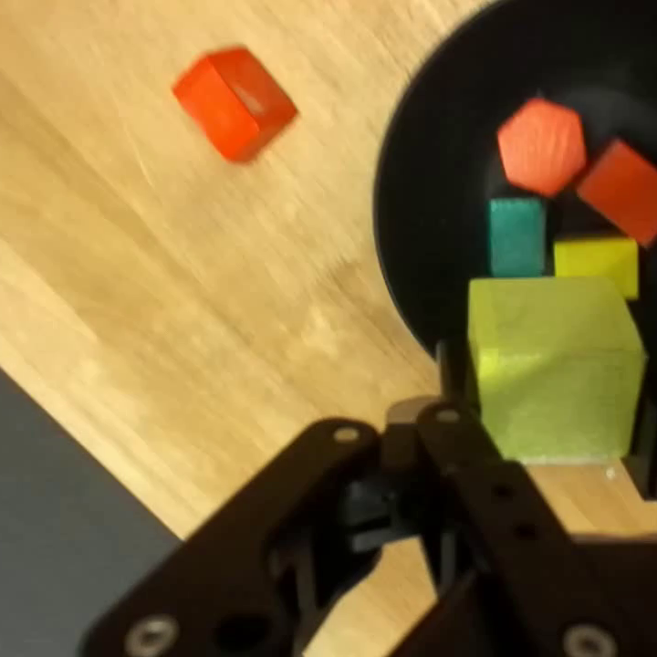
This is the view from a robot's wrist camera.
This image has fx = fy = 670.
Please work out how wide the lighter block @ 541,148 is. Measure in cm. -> 3.9 cm
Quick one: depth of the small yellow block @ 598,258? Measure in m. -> 0.290 m
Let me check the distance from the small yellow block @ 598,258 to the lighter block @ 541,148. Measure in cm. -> 5.3 cm
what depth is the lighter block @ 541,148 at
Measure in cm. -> 28.2 cm
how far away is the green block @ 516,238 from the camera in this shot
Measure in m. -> 0.294 m
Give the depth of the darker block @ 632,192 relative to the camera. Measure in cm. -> 27.2 cm
